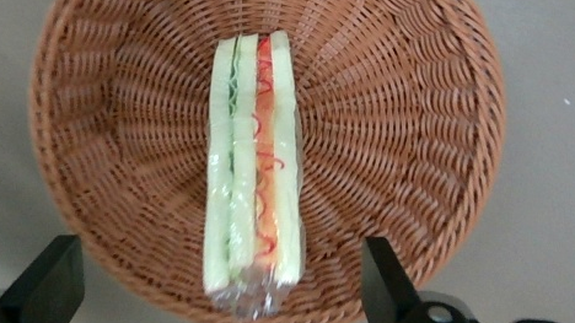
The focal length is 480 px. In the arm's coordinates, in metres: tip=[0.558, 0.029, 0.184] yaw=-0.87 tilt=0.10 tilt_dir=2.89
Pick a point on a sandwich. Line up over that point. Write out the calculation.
Sandwich: at (254, 165)
Where the gripper would land: (254, 143)
Offset right in the image ≈ 0.000 m
Offset up in the image ≈ -0.011 m
Image right, in the arm's axes = (cos(yaw), sin(yaw)) = (cos(-0.87), sin(-0.87)) = (0.645, -0.764)
Image up, in the arm's axes = (-sin(yaw), cos(yaw)) = (0.764, 0.645)
Move = offset right × image right + offset up × image up = 0.000 × (0.645, -0.764) + (-0.011) × (0.764, 0.645) = (-0.008, -0.007) m
New position = tip + move = (0.558, 0.029) + (-0.008, -0.007) = (0.550, 0.022) m
Distance to move = √((-0.008)² + (-0.007)²) = 0.011 m
Lined up to begin with (within 0.02 m)? 0.011 < 0.02, so yes
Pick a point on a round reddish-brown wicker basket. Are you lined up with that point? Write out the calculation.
Round reddish-brown wicker basket: at (393, 97)
Where the gripper would land: (254, 143)
Offset right in the image ≈ 0.089 m
Offset up in the image ≈ 0.009 m
Image right, in the arm's axes = (cos(yaw), sin(yaw)) = (cos(-0.87), sin(-0.87)) = (0.645, -0.764)
Image up, in the arm's axes = (-sin(yaw), cos(yaw)) = (0.764, 0.645)
Move = offset right × image right + offset up × image up = 0.089 × (0.645, -0.764) + 0.009 × (0.764, 0.645) = (0.064, -0.062) m
New position = tip + move = (0.558, 0.029) + (0.064, -0.062) = (0.622, -0.033) m
Distance to move = √(0.064² + (-0.062)²) = 0.089 m
Lined up (within 0.02 m)? 0.089 ≥ 0.02, so no
